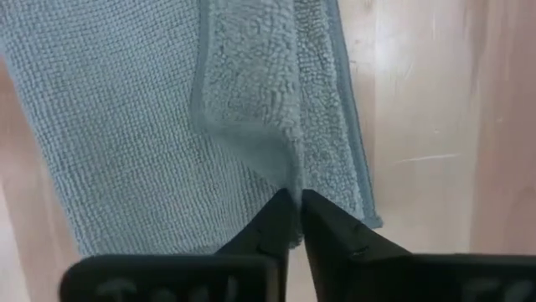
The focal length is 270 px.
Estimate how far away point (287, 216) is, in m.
0.082
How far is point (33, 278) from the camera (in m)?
0.139
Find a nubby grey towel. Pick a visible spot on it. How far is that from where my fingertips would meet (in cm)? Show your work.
Where the fingertips would meet: pixel (296, 199), depth ≈ 10.9 cm
Nubby grey towel: pixel (187, 99), depth ≈ 11.5 cm
Forward = object depth - fingertip depth = 11.5 - 10.9 = 0.6 cm
Right of the fingertips ≈ -4.6 cm
Down from the fingertips ≈ -4.1 cm
Total distance = √(forward² + right² + down²) = √(0.6² + (-4.6)² + (-4.1)²) = 6.2 cm
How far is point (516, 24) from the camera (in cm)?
10.7
